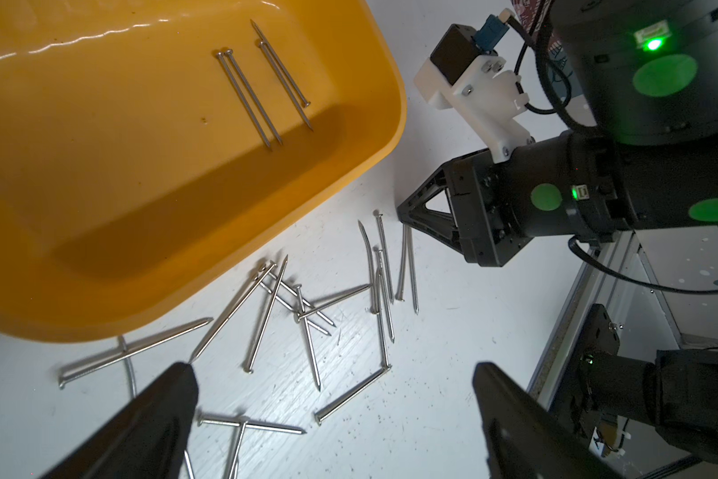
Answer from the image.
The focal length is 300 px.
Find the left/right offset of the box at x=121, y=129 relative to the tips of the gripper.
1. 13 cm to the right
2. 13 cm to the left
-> 2
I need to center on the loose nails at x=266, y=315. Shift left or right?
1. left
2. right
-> 1
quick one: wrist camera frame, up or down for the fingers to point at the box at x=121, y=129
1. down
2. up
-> 2
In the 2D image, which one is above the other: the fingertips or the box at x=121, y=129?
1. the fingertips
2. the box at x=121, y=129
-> 2
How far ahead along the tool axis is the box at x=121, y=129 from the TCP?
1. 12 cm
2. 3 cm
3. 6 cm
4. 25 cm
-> 1
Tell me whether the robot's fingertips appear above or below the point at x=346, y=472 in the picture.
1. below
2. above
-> 2
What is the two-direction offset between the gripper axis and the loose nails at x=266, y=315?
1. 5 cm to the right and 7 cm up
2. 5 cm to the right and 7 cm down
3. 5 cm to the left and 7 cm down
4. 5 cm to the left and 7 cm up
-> 3
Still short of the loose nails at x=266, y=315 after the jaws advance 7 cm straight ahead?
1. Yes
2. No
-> 1
